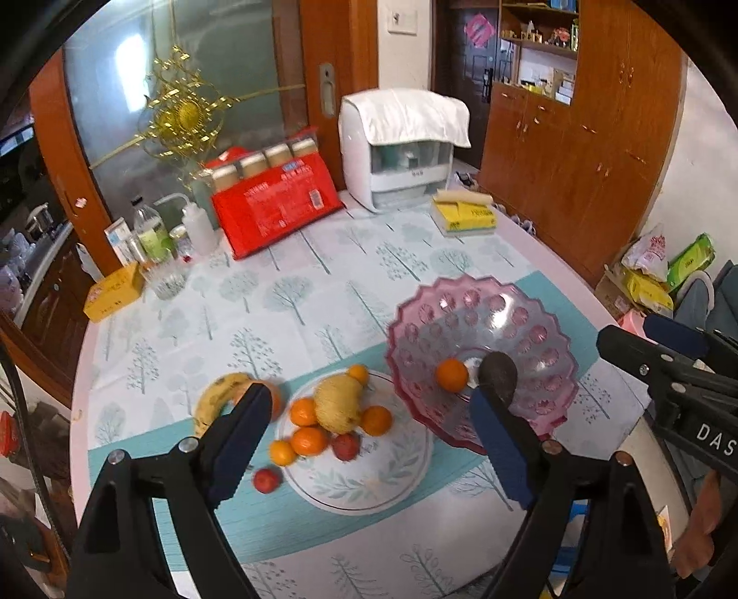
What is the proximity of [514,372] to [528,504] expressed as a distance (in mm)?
326

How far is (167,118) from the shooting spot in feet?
1.378

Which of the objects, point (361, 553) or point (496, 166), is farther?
point (496, 166)

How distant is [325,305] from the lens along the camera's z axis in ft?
1.588

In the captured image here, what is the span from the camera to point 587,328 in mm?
431

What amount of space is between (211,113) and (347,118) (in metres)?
0.334

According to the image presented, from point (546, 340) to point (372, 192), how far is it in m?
0.477

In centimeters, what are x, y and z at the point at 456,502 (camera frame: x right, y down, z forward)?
(10.9, 23.2, 27.7)

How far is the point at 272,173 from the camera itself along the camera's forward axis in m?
0.523

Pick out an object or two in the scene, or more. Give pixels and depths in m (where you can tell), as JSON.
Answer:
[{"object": "banana", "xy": [217, 399], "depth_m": 0.346}, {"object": "white covered appliance", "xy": [401, 148], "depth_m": 0.560}, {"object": "pink plastic fruit bowl", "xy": [507, 326], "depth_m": 0.412}, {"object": "yellow tissue pack", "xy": [464, 214], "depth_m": 0.575}, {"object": "yellow box", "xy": [113, 295]}, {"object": "dark avocado", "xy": [497, 376], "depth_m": 0.330}]

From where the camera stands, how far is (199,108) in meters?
0.446

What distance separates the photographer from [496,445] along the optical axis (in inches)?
3.01

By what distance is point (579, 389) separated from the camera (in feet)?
1.170

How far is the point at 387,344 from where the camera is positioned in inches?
16.95

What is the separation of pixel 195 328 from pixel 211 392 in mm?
169

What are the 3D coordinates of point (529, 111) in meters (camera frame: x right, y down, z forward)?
(1.132, -1.403, 1.364)

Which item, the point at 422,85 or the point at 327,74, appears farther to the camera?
the point at 422,85
